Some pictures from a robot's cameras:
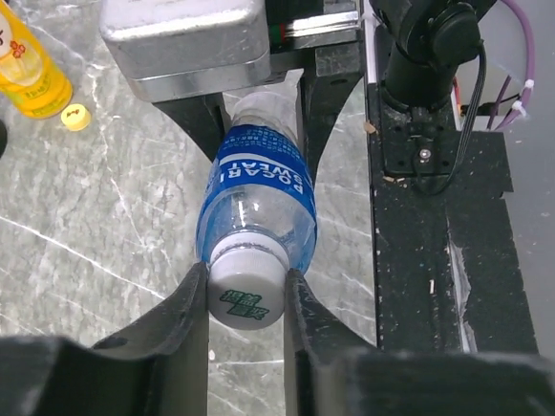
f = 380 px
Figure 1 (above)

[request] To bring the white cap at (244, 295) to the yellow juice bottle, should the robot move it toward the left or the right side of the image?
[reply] left
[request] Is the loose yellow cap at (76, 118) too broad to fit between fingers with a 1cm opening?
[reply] yep
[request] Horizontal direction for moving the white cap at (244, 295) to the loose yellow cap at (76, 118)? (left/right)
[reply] left
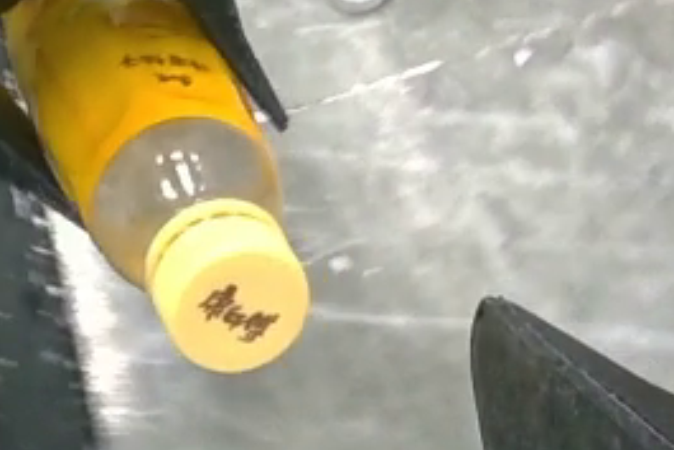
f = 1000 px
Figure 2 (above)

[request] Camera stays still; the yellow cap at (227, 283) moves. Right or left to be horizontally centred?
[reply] right
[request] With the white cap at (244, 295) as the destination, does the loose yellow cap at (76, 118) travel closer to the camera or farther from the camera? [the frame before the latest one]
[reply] closer
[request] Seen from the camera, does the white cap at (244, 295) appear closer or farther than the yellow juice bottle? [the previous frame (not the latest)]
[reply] closer
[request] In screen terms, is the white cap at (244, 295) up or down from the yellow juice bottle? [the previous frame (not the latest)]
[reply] down
